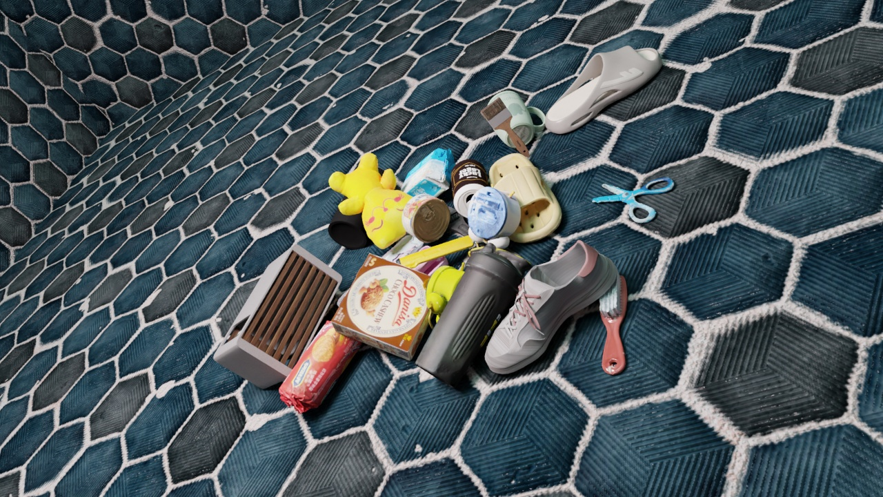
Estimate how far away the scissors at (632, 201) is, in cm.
104.1
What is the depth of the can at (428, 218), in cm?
118.7
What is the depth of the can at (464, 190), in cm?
121.2
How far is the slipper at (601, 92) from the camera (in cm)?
125.5
